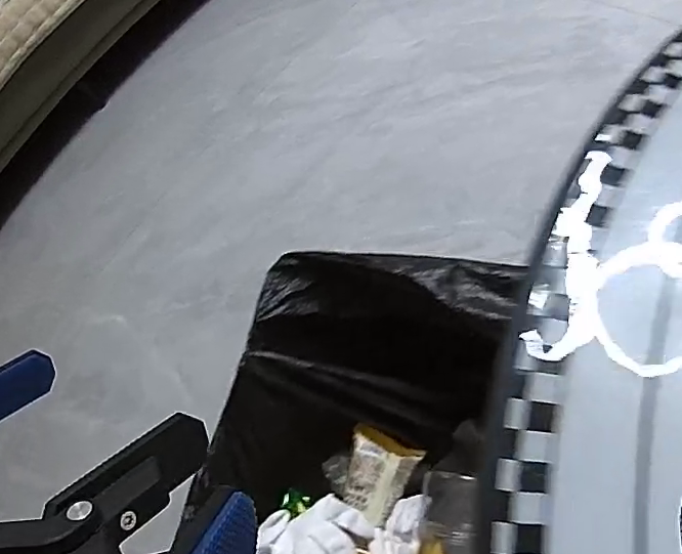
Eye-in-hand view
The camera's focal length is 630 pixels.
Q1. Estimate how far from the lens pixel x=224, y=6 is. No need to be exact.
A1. 151 cm

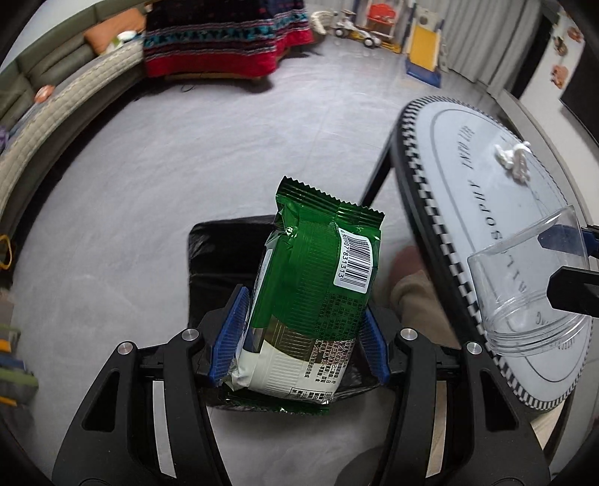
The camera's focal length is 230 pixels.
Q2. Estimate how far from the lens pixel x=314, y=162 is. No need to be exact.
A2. 82 cm

